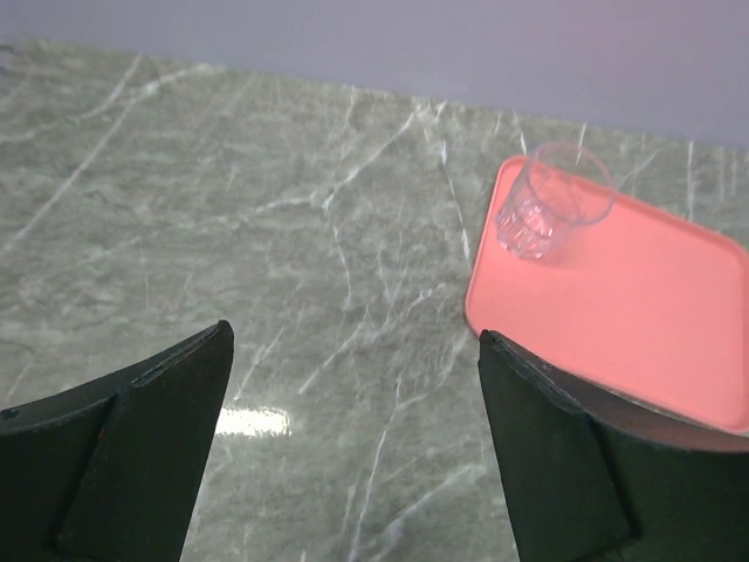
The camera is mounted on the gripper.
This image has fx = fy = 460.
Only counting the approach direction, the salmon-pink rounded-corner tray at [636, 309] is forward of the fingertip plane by 198 millimetres.
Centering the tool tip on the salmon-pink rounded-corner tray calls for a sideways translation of 273 millimetres right.
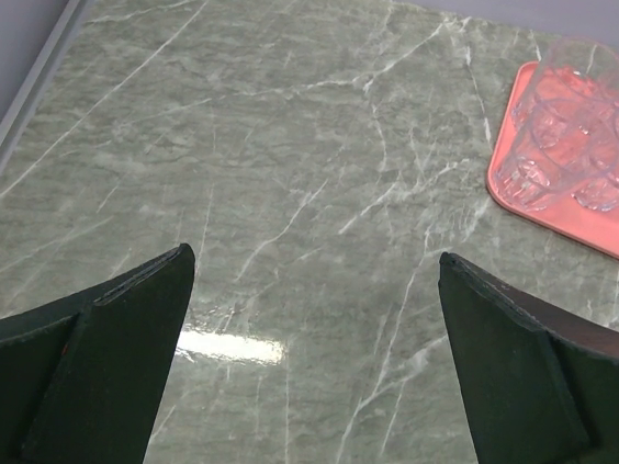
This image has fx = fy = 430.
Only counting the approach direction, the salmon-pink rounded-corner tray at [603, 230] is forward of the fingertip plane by 186 millimetres.
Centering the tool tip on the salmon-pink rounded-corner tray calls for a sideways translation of 284 millimetres right.
